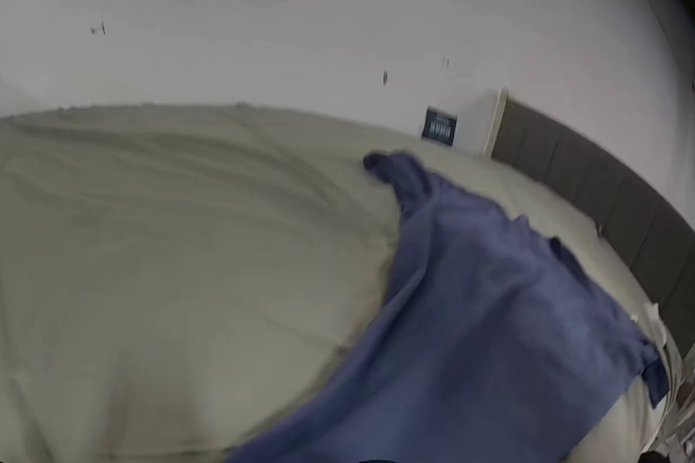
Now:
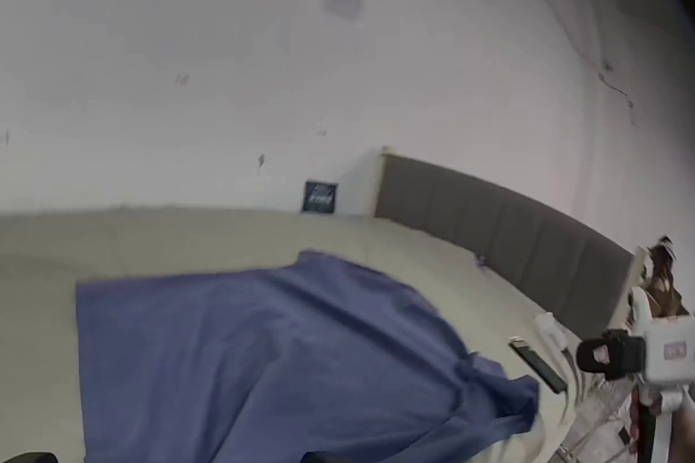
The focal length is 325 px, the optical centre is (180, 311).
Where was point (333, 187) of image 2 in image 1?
[452, 120]
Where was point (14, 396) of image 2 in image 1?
[196, 284]
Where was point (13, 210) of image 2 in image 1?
[109, 105]
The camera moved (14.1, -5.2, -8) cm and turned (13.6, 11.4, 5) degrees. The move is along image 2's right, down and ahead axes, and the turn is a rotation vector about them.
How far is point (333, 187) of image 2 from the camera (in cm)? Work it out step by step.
Same point in image 1: (452, 120)
Lens distortion: too large to triangulate
Depth ≈ 128.8 cm
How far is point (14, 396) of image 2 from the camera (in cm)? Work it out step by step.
Same point in image 1: (196, 284)
Lens distortion: too large to triangulate
Depth ≈ 30.7 cm
